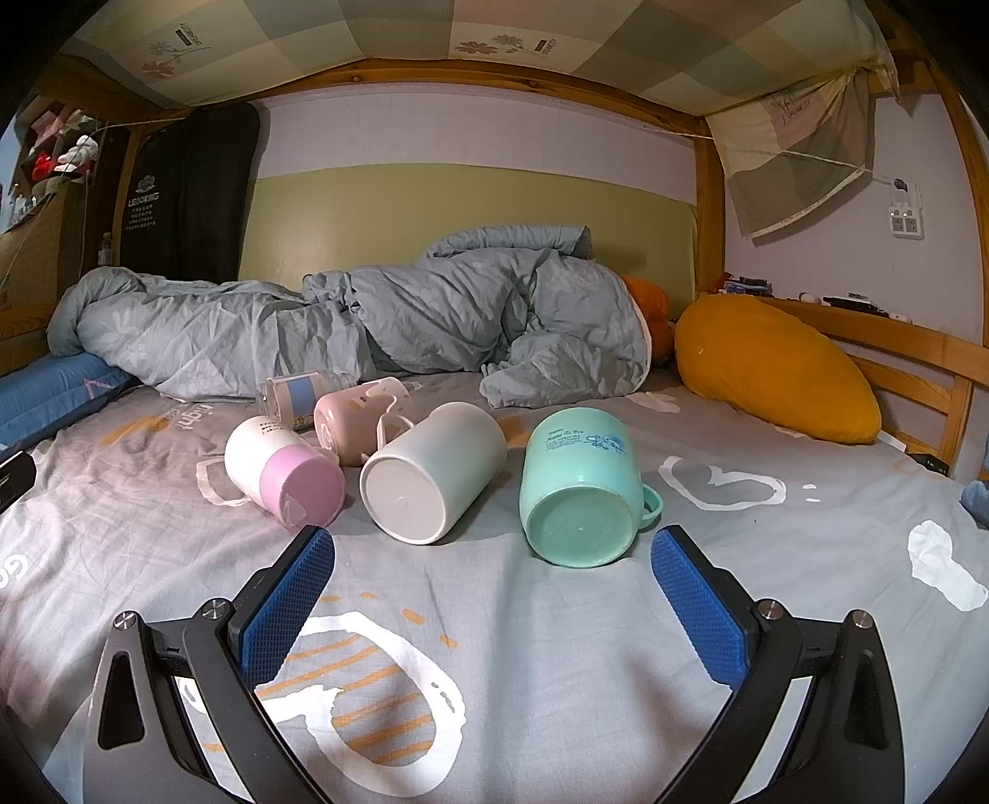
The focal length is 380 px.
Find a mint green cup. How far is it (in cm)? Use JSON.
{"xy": [585, 501], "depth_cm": 22.2}
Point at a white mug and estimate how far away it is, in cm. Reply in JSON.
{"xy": [424, 478], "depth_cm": 24.5}
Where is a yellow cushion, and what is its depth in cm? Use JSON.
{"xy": [747, 353], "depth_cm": 58.7}
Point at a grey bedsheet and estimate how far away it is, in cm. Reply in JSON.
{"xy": [575, 691], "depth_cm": 14.2}
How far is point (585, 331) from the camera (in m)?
0.811
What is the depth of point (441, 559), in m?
0.242
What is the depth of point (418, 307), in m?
0.698
